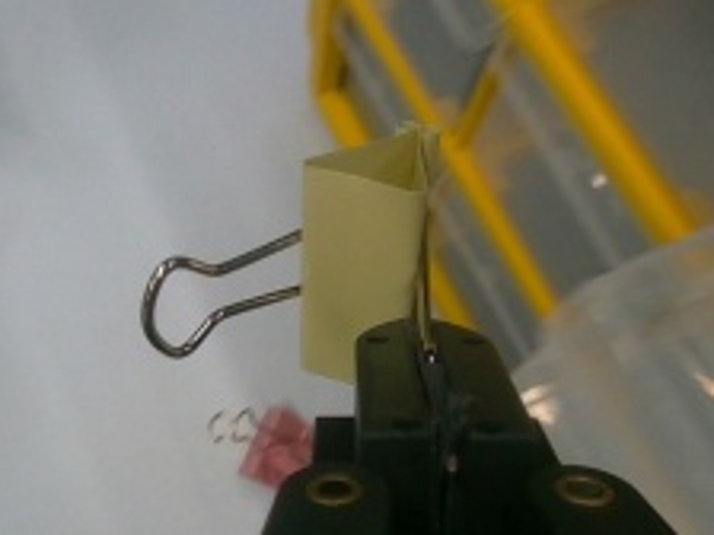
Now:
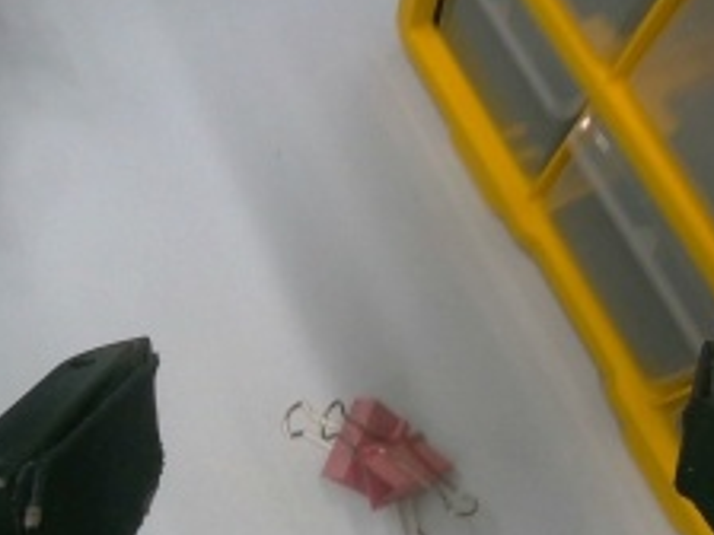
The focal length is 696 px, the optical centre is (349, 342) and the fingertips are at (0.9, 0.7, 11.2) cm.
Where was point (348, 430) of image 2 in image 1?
[259, 435]
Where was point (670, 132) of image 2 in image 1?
[499, 191]
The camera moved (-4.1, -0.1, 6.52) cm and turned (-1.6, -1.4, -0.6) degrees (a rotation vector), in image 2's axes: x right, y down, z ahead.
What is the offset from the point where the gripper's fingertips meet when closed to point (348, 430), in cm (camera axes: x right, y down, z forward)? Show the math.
Same point in image 1: (259, 435)
Lens distortion: small
Without the rotation = (259, 435) rotated by (1.6, 1.4, 0.6) degrees = (276, 414)
Disparity in x = 276 - 348 = -72 px
Pixels from centre = 276 - 349 = -73 px
Depth = (focal length * move right - pixels from centre * move ahead) / disparity = (696 * (-4.1) - (-73) * 6.52) / (-72) = (-2853.6 - (-475.96)) / (-72) = -2377.64 / (-72) = 33.0 cm
Right of the camera = (x - centre x) * depth / focal length = (348 - 349) * 33.0 / 696 = 0.0 cm
Down from the camera = (y - centre y) * depth / focal length = (430 - 342) * 33.0 / 696 = 4.2 cm
Offset = (right, down, depth) - fingertips = (0.0, 4.2, 33.0) - (0.9, 0.7, 11.2) = (-0.9, 3.5, 21.8) cm
Would closing now pinch that exact spot? no
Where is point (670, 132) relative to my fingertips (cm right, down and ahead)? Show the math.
Same point in image 1: (499, 191)
Lens distortion: small
Without the rotation = (499, 191) rotated by (1.6, 1.4, 0.6) degrees = (520, 171)
Disparity in x = 520 - 670 = -150 px
Pixels from centre = 520 - 349 = 171 px
Depth = (focal length * move right - pixels from centre * move ahead) / disparity = (696 * (-4.1) - 171 * 6.52) / (-150) = (-2853.6 - 1114.92) / (-150) = -3968.52 / (-150) = 26.5 cm
Right of the camera: about 12.3 cm
Down from the camera: about -8.1 cm
Offset = (right, down, depth) - fingertips = (12.3, -8.1, 26.5) - (0.9, 0.7, 11.2) = (11.4, -8.8, 15.3) cm
Would closing now pinch that exact spot? no
